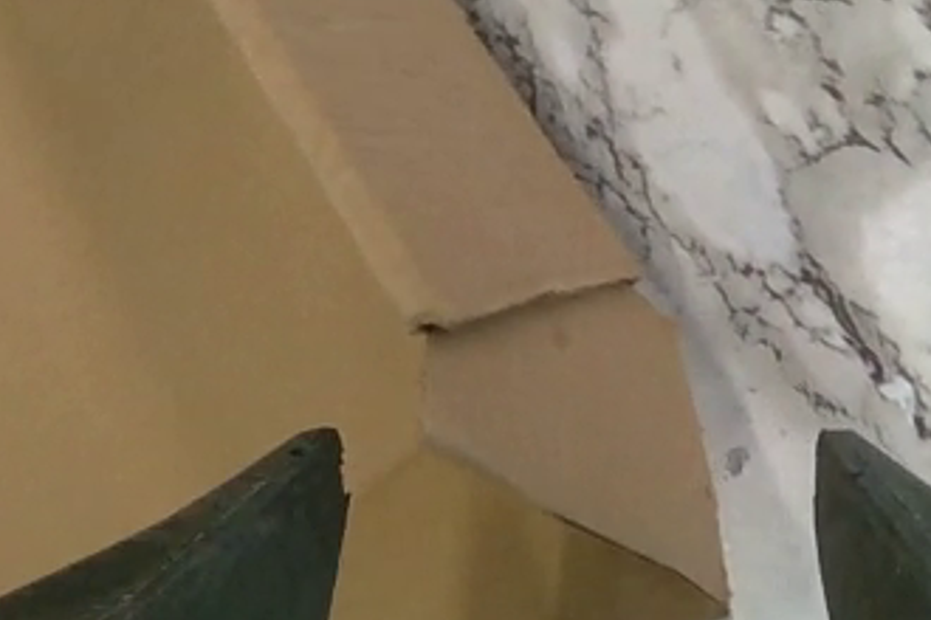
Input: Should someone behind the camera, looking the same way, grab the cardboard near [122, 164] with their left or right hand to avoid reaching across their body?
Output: left
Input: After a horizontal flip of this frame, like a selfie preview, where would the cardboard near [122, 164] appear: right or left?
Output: right
